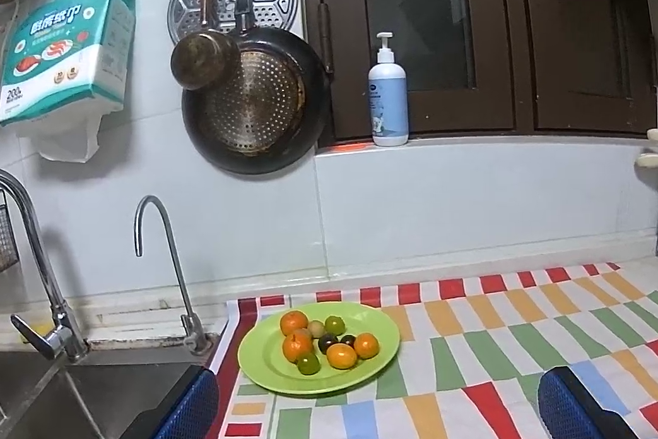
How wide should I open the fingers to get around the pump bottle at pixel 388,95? 2.4 inches.
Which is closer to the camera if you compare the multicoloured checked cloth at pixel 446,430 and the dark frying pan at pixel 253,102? The multicoloured checked cloth.
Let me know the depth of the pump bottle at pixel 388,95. 22.1 inches.
